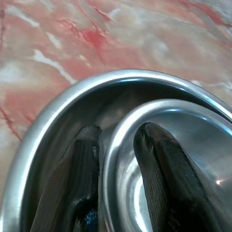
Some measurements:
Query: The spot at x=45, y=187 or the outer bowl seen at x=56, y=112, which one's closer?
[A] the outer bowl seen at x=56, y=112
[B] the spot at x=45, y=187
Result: [B] the spot at x=45, y=187
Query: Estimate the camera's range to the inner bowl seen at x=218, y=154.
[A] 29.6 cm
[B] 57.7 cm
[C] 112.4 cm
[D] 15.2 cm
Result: [D] 15.2 cm
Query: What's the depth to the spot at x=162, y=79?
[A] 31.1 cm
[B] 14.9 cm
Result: [B] 14.9 cm
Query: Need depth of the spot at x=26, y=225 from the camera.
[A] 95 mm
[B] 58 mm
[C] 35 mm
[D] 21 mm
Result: [A] 95 mm
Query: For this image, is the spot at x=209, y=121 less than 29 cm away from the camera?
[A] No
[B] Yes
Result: [B] Yes
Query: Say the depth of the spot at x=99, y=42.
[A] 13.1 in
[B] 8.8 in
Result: [B] 8.8 in
